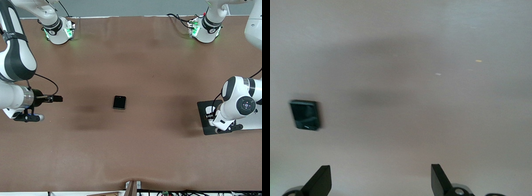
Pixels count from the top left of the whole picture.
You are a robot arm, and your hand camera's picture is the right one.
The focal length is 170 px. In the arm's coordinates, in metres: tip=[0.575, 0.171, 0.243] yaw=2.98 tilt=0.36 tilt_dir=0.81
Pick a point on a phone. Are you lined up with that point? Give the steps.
Phone: at (305, 115)
Going straight down, the gripper lands at: (408, 89)
Gap right in the image ≈ -0.272 m
Gap up in the image ≈ -0.082 m
Image right, in the arm's axes = (cos(yaw), sin(yaw)) = (cos(2.98), sin(2.98)) = (-0.987, 0.161)
Image up, in the arm's axes = (-sin(yaw), cos(yaw)) = (-0.161, -0.987)
Move = gap right × image right + gap up × image up = -0.272 × (-0.987, 0.161) + (-0.082) × (-0.161, -0.987) = (0.282, 0.037) m
Target = tip + move = (0.575, 0.171) + (0.282, 0.037) = (0.857, 0.208) m
Distance to move = √(0.282² + 0.037²) = 0.284 m
Lined up (within 0.02 m)? 0.284 ≥ 0.02, so no
